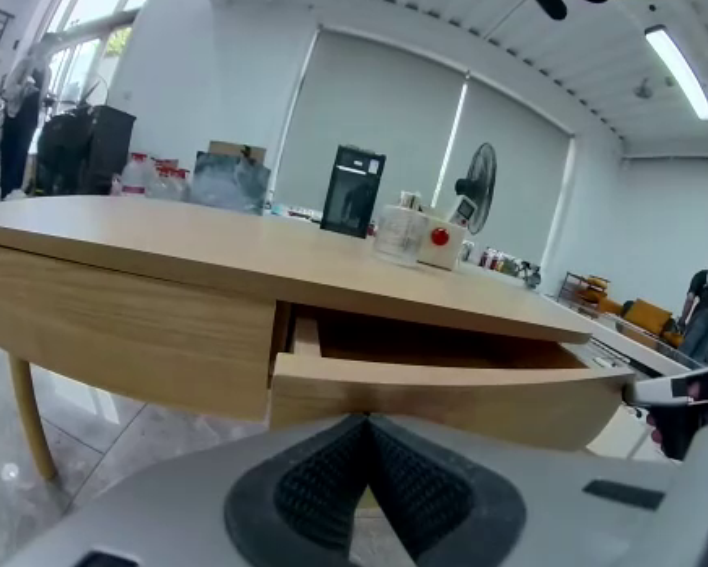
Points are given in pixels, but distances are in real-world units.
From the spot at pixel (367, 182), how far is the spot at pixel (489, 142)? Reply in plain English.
My estimate is 1.91 meters.
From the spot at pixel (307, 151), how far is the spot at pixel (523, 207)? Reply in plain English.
My estimate is 2.76 meters.
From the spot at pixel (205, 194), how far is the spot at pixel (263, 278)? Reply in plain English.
My estimate is 2.18 meters.
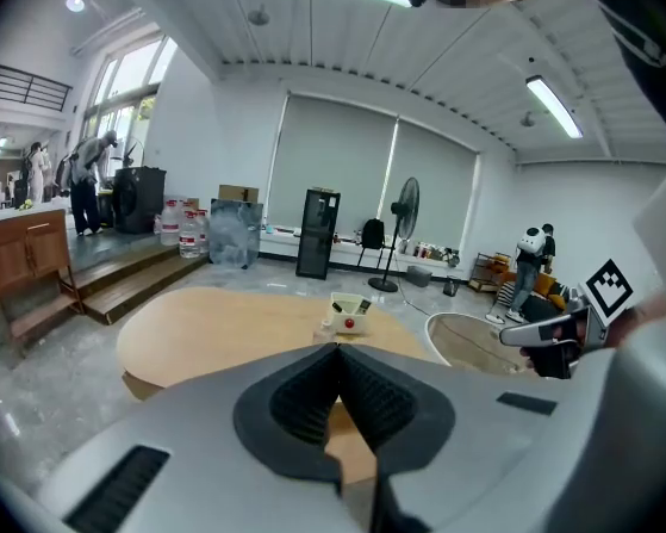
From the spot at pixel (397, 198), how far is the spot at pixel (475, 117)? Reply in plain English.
My estimate is 2.10 meters.
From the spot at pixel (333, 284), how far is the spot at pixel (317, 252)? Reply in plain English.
My estimate is 0.44 meters.
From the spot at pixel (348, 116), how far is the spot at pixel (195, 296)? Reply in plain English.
My estimate is 3.09 meters.
